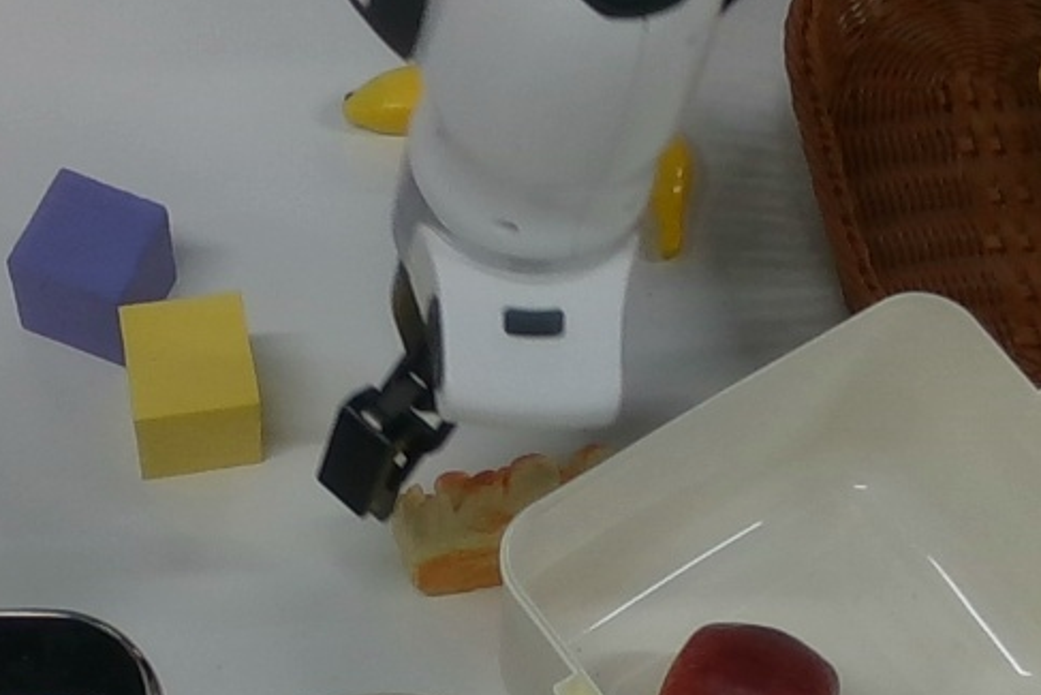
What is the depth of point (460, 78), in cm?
59.1
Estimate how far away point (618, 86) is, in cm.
56.9
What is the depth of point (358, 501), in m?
0.788
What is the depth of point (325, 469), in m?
0.790
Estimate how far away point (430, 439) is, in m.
0.789
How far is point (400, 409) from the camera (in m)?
0.759
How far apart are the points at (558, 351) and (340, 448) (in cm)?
13.9
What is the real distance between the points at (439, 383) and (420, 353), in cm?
7.8
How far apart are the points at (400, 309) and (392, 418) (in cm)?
4.4
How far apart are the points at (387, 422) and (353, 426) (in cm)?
1.5
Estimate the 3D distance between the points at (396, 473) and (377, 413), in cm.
5.2
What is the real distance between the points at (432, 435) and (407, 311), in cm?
7.1
